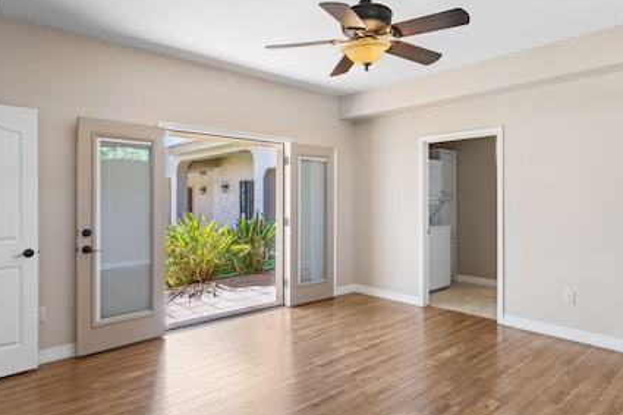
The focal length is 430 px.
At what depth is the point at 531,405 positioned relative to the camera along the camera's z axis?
2838 mm

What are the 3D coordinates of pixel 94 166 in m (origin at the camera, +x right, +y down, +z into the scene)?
(-1.91, -0.36, 3.80)

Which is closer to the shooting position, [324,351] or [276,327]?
[324,351]

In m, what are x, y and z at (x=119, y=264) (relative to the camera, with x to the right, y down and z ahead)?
(-1.79, 0.53, 4.04)

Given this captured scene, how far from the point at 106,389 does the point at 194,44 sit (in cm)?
298

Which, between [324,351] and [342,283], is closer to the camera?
[324,351]

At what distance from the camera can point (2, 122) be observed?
10.8ft

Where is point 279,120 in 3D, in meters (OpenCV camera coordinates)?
(-0.40, -1.09, 5.33)

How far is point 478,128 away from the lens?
4827 millimetres

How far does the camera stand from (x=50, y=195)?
12.0 feet

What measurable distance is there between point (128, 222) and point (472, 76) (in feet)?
12.5

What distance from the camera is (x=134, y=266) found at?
4125 millimetres

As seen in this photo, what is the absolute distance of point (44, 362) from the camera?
3609mm

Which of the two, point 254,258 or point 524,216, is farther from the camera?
point 254,258

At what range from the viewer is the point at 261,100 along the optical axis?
16.9ft

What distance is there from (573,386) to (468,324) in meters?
1.56

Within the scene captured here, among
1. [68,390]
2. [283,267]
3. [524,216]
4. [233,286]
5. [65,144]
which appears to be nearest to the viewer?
[68,390]

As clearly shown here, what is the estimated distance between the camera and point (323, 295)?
581 cm

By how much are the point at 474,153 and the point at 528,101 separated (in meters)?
2.68

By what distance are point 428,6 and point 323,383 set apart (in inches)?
115

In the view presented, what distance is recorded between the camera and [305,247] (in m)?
5.73

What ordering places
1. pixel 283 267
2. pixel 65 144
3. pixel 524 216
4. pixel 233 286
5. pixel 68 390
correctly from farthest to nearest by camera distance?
1. pixel 233 286
2. pixel 283 267
3. pixel 524 216
4. pixel 65 144
5. pixel 68 390

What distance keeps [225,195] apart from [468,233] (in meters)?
6.43
